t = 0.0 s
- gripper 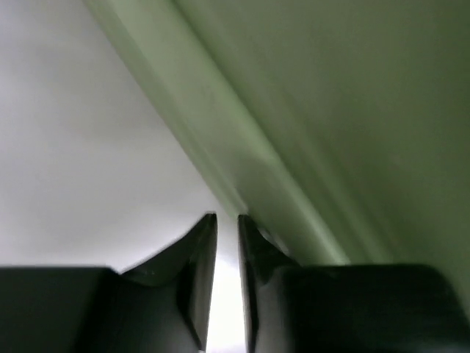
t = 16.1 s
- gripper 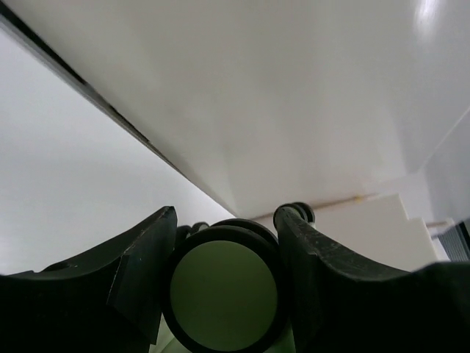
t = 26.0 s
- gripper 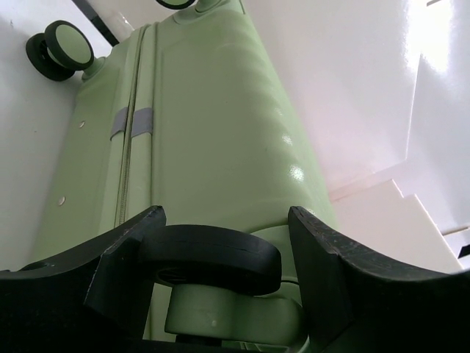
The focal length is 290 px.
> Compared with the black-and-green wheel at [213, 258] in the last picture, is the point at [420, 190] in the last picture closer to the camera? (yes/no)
No
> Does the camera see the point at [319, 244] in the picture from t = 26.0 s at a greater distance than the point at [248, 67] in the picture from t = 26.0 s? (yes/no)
No
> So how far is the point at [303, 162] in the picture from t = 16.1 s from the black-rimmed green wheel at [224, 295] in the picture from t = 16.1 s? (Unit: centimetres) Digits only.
50.5
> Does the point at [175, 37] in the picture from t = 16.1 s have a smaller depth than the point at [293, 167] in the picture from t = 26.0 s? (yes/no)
No
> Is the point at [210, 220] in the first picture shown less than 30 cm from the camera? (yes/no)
Yes
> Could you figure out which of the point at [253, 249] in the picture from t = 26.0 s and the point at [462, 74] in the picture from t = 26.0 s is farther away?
point at [462, 74] in the picture from t = 26.0 s
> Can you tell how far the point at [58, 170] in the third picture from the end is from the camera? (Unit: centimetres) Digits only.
17.1
